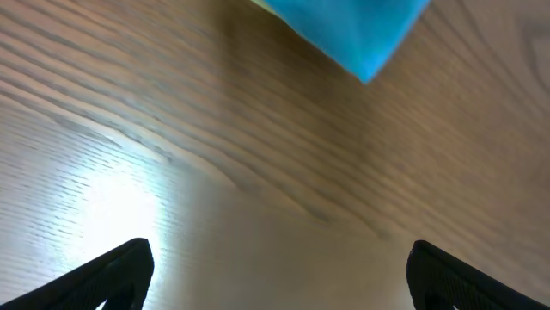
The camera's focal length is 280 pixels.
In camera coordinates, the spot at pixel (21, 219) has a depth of 201 millimetres.
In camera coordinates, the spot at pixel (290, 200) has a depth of 253 millimetres.
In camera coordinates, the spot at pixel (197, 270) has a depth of 249 millimetres.
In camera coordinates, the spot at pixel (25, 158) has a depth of 191 millimetres.
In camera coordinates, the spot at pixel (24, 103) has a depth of 183 millimetres.
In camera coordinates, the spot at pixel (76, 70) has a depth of 186 millimetres.
